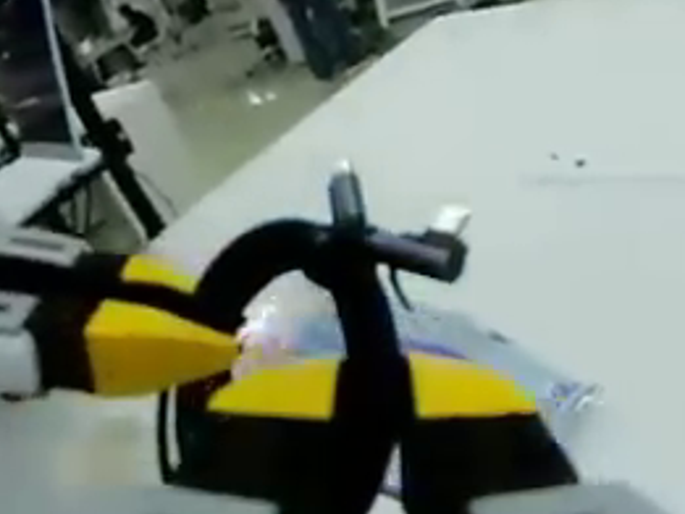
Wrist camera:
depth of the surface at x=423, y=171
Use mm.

593

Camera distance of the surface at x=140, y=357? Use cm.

15.9

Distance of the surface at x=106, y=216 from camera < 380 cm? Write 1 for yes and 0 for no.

1

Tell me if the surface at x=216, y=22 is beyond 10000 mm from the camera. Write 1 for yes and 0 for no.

0

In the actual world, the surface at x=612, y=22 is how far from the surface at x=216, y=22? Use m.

4.990

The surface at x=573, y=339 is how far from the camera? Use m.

0.338

